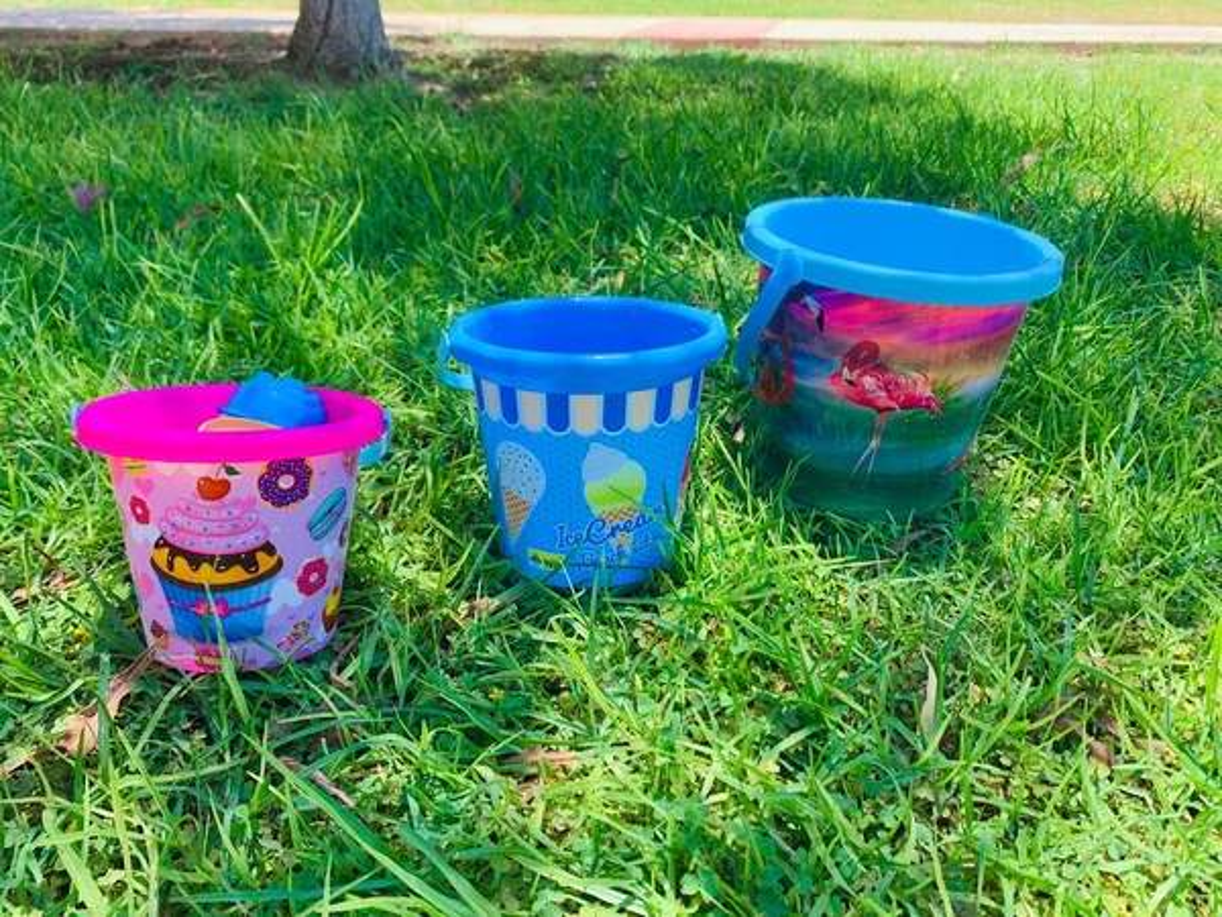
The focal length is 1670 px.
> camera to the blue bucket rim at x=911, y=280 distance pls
107.1 cm
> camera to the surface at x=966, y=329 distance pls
110.1 cm
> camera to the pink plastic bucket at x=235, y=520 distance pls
98.2 cm
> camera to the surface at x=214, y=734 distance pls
98.2 cm
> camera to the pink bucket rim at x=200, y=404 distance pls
105.3 cm
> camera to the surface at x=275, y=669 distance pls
102.6 cm
